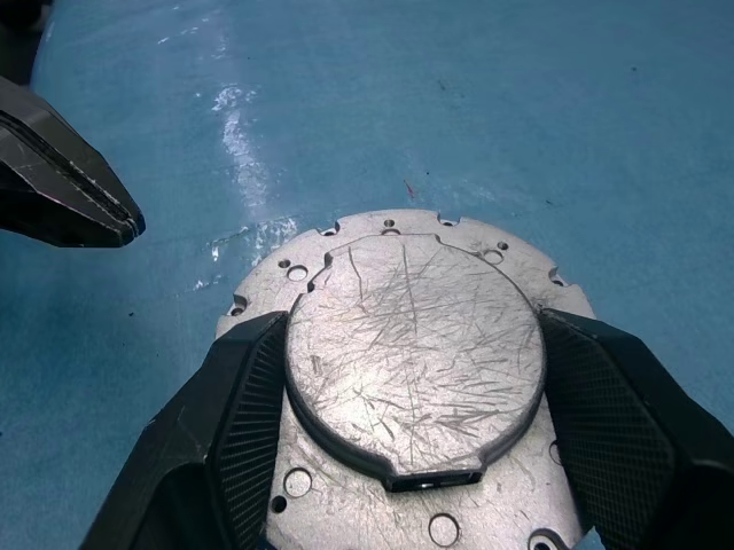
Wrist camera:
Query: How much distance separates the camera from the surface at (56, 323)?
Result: 151 millimeters
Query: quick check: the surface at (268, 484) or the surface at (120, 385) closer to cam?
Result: The surface at (268, 484)
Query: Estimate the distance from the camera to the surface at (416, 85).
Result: 251 millimeters
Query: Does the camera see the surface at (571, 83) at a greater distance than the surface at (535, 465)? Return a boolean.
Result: True
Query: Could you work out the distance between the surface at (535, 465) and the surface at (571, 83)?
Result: 246 millimeters
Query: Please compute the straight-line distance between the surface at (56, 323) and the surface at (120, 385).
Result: 36 millimeters
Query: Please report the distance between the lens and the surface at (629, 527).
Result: 66 millimeters
